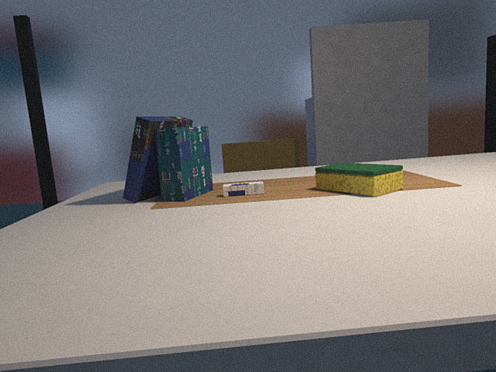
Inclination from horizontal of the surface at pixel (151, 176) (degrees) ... 71°
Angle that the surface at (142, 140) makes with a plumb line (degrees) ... 1°
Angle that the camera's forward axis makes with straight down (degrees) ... 81°
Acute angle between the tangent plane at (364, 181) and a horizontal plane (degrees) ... 90°
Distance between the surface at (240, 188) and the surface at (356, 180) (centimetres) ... 16 cm
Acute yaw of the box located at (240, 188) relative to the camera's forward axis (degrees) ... 87°
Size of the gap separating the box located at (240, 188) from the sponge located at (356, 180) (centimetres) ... 8 cm
